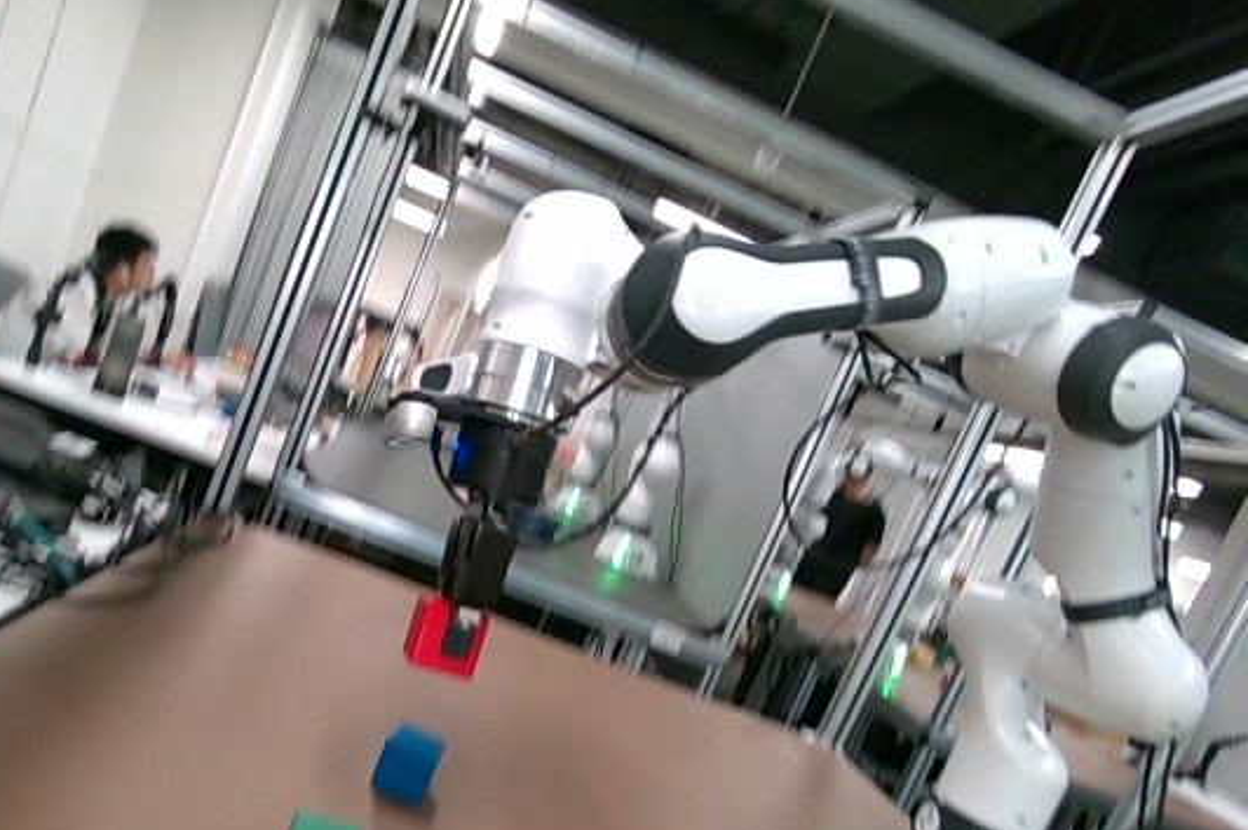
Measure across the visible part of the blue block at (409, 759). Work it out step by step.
Actual span ≈ 6.8 cm
Edge pixels: (394, 799), (422, 729)
Span in pixels = √((422 − 394)² + (799 − 729)²) = 75 px
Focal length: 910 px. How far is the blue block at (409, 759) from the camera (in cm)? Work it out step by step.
Distance from the camera = focal length × actual span / span in pixels = 910 × 6.8 / 75 = 82.5 cm
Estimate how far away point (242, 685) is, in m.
0.948
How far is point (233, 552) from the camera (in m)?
1.415
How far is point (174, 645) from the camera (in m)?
0.982
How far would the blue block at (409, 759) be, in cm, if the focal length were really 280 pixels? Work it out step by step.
Distance from the camera = focal length × actual span / span in pixels = 280 × 6.8 / 75 = 25.4 cm
